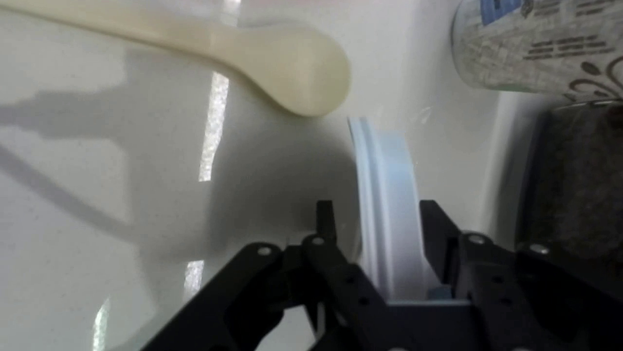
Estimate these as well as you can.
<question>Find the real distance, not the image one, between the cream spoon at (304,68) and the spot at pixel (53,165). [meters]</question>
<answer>0.095</answer>
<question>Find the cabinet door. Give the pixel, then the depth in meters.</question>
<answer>cabinet door not found</answer>
